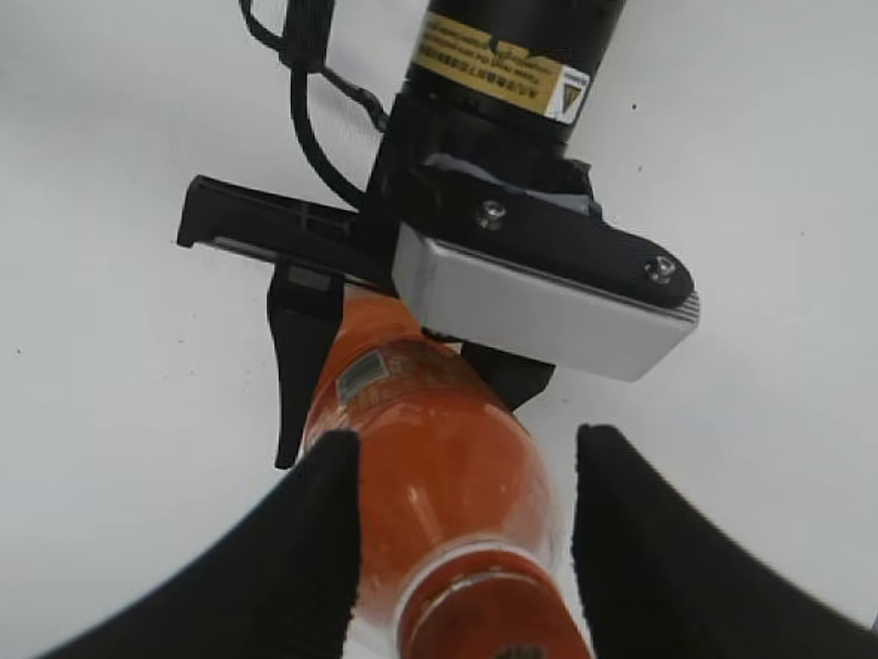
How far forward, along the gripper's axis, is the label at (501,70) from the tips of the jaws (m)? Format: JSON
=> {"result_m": 0.11}
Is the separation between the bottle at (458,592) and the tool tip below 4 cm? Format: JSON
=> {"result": true}
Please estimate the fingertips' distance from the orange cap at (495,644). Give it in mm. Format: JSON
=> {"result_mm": 27}
